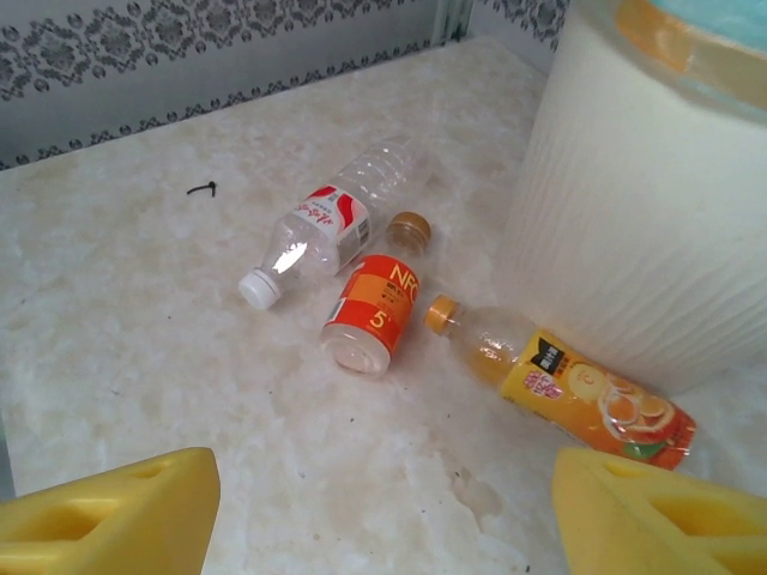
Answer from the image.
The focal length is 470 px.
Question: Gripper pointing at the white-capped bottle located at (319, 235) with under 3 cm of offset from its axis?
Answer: no

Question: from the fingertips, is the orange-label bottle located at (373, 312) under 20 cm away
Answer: no

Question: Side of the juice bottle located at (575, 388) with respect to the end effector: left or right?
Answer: From the hand's current position, the juice bottle located at (575, 388) is to the right.

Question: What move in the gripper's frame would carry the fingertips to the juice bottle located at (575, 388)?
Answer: Measured from the fingertips in gripper coordinates, the juice bottle located at (575, 388) lies 13.6 cm to the right, 13.4 cm down and 20.1 cm forward.

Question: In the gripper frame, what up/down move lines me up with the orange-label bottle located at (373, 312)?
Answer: The up/down offset of the orange-label bottle located at (373, 312) from the tool axis, in the gripper's frame, is 9.4 cm down.

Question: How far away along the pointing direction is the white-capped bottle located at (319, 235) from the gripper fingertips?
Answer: Depth-wise, along the approach, the white-capped bottle located at (319, 235) lies in front of the fingers by 30.8 cm.

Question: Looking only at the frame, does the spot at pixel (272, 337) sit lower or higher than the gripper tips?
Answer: In the frame, the spot at pixel (272, 337) appears higher than the gripper tips.

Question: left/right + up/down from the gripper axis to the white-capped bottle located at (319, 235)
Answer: The sideways and vertical offset from the gripper's axis to the white-capped bottle located at (319, 235) is 5.3 cm to the left and 5.6 cm down.

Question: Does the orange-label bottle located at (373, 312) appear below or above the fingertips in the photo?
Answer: The orange-label bottle located at (373, 312) appears above the fingertips in the photo.

